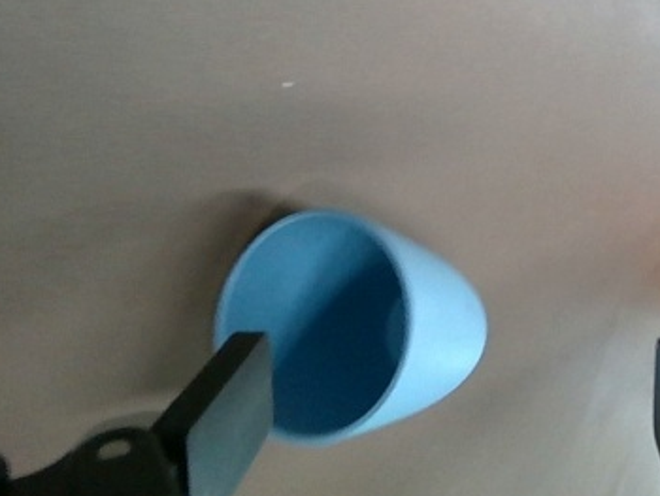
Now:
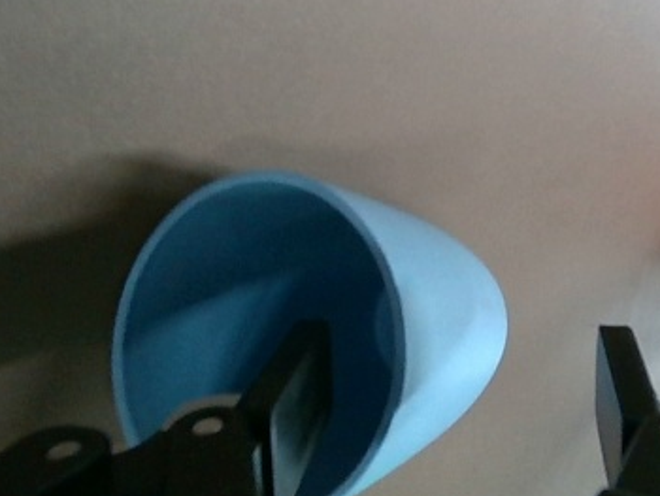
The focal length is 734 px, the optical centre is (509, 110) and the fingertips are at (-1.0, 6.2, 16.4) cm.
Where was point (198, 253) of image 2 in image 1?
[278, 263]
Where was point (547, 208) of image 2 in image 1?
[534, 253]
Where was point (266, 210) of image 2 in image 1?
[326, 236]
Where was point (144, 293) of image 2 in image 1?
[240, 289]
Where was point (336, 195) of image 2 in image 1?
[374, 229]
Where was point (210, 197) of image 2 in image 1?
[287, 225]
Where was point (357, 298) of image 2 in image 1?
[378, 303]
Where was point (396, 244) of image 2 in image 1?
[414, 268]
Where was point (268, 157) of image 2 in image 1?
[328, 199]
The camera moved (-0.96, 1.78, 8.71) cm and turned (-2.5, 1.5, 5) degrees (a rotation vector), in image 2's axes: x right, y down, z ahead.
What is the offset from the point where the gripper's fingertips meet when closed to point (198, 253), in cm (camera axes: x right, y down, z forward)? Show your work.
Match in image 1: (278, 263)
Lens distortion: small
With the camera's turn undone = (278, 263) rotated by (2.5, -1.5, -5) degrees = (272, 251)
Parallax in x = 272 − 198 = 74 px
Pixels from centre = 272 − 509 = -237 px
Depth = (focal length × move right − pixels from centre × move ahead) ÷ parallax = (734 × (-0.96) − (-237) × 8.71) ÷ 74 = (-704.64 − (-2064.27)) ÷ 74 = 1359.63 ÷ 74 = 18.4 cm
Right of the camera = (x − centre x) × depth ÷ focal length = (198 − 509) × 18.4 ÷ 734 = -7.8 cm
Down from the camera = (y − centre y) × depth ÷ focal length = (253 − 110) × 18.4 ÷ 734 = 3.6 cm
Offset = (right, down, depth) − fingertips = (-7.8, 3.6, 18.4) − (-1.0, 6.2, 16.4) = (-6.8, -2.6, 2.0) cm
Between the fingers? no
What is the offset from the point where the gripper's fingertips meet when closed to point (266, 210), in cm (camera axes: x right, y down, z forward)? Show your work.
Match in image 1: (326, 236)
Lens distortion: small
With the camera's turn undone = (326, 236) rotated by (2.5, -1.5, -5) degrees = (317, 220)
Parallax in x = 317 − 266 = 51 px
Pixels from centre = 317 − 509 = -192 px
Depth = (focal length × move right − pixels from centre × move ahead) ÷ parallax = (734 × (-0.96) − (-192) × 8.71) ÷ 51 = (-704.64 − (-1672.32)) ÷ 51 = 967.68 ÷ 51 = 19.0 cm
Right of the camera = (x − centre x) × depth ÷ focal length = (266 − 509) × 19.0 ÷ 734 = -6.3 cm
Down from the camera = (y − centre y) × depth ÷ focal length = (210 − 110) × 19.0 ÷ 734 = 2.6 cm
Offset = (right, down, depth) − fingertips = (-6.3, 2.6, 19.0) − (-1.0, 6.2, 16.4) = (-5.3, -3.6, 2.6) cm
Between the fingers? no
